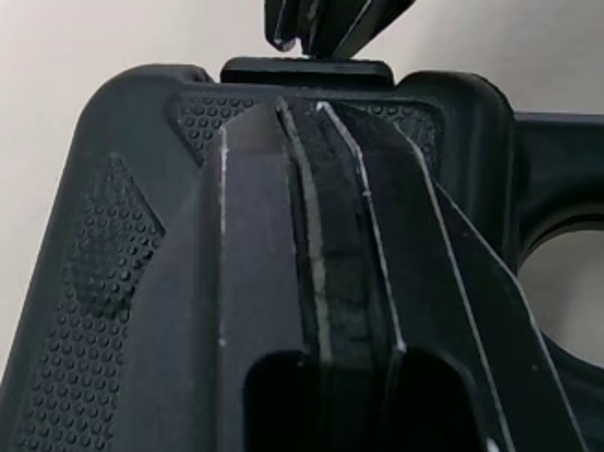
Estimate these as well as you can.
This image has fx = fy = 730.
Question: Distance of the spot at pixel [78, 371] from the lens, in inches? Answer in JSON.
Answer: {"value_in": 4}

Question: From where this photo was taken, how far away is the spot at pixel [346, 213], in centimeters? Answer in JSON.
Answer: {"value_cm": 7}

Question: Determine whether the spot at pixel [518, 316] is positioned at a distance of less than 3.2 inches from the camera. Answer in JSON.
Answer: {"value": true}

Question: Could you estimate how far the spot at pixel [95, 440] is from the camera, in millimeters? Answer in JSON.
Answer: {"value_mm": 94}

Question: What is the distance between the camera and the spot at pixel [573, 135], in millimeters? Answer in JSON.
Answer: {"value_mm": 102}

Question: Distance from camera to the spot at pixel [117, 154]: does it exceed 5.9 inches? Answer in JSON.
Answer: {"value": false}

